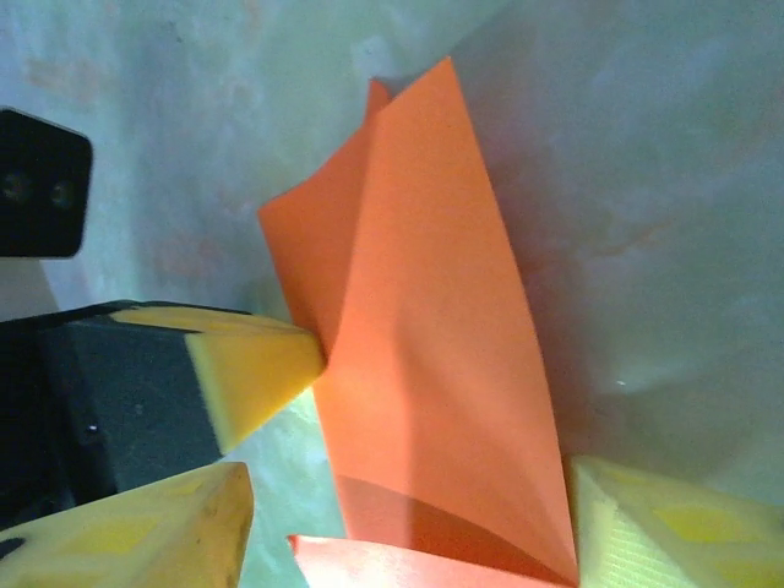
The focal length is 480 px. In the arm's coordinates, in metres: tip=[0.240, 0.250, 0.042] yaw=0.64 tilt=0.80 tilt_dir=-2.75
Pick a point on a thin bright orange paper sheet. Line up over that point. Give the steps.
Thin bright orange paper sheet: pixel (393, 256)
Spot straight below the gripper: (479, 432)
Error right in the picture ~ -0.028 m
Error up in the picture ~ 0.037 m
Picture right, in the arm's axes = (cos(yaw), sin(yaw)) = (cos(0.64), sin(0.64)) = (0.802, 0.597)
Picture up, in the arm's axes = (-sin(yaw), cos(yaw)) = (-0.597, 0.802)
Move = error right * picture right + error up * picture up = -0.028 * (0.802, 0.597) + 0.037 * (-0.597, 0.802) = (-0.045, 0.013) m
Goal = tip + move = (0.240, 0.250) + (-0.045, 0.013) = (0.195, 0.263) m
Length of the move = sqrt((-0.045)**2 + 0.013**2) = 0.047 m
Already lined up (within 0.02 m)? 0.047 >= 0.02, so no
